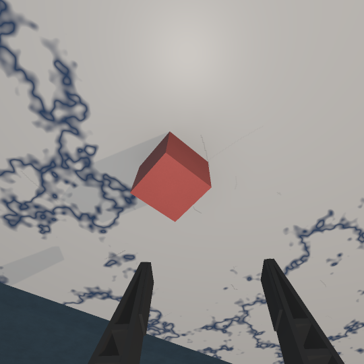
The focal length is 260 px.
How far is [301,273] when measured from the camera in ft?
0.74

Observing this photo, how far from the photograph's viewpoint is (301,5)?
127mm

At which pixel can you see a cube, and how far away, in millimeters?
(172,178), 142 millimeters

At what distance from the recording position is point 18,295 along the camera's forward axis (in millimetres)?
1229

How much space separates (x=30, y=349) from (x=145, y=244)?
1689 mm

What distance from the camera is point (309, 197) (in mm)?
185

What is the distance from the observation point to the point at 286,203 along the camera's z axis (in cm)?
18.7

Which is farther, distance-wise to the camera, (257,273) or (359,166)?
(257,273)

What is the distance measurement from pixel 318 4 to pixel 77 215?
0.646 ft

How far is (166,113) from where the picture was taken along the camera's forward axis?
0.515 feet

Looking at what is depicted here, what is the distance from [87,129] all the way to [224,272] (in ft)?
0.52

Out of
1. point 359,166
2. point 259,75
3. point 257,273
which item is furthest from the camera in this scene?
point 257,273

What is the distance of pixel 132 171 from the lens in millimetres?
177

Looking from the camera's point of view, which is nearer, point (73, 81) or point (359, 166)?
point (73, 81)

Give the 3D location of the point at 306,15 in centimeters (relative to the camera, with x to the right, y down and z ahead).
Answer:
(6.4, -8.5, 12.9)

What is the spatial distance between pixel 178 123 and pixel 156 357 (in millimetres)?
1686

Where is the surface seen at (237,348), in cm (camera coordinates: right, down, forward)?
(6.2, 18.6, 28.7)

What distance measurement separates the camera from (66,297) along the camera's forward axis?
0.804 feet
